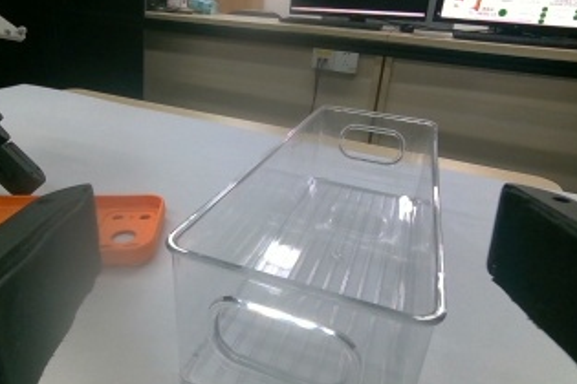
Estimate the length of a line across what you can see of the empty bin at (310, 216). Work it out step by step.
Actual size: about 10.2 cm
Edges: (169, 247), (442, 247)
Size in the image = 442 - 169 = 273 px
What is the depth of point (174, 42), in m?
1.73
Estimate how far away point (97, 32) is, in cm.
146.2
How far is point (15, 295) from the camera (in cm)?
5.8
